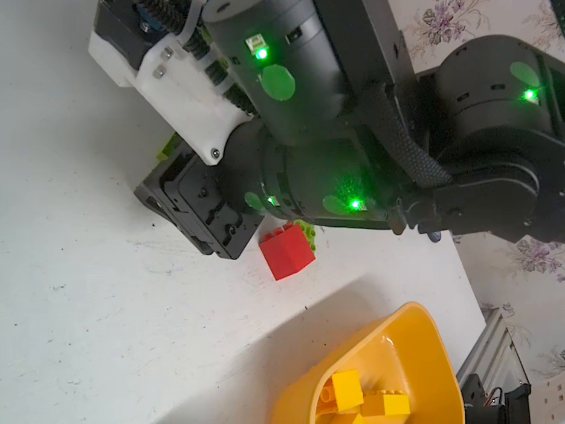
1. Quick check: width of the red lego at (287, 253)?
It's about 4.4 centimeters across.
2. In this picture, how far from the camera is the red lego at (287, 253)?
It's 38.6 centimeters away.
